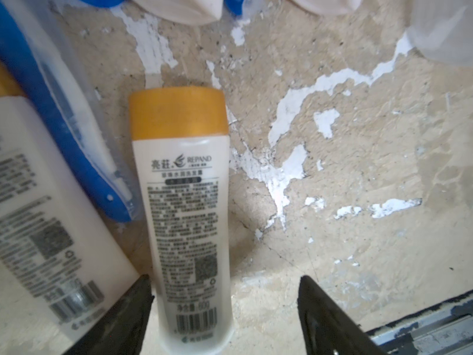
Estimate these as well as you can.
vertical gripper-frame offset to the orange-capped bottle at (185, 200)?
4.2 cm up
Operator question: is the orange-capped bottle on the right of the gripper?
No
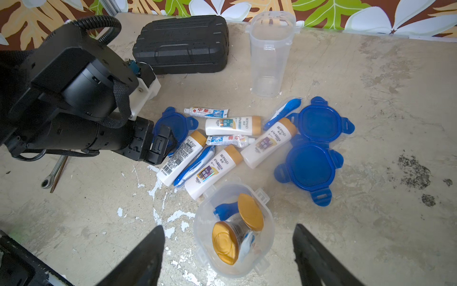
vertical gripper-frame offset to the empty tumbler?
9.0 cm up
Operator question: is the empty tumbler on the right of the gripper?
Yes
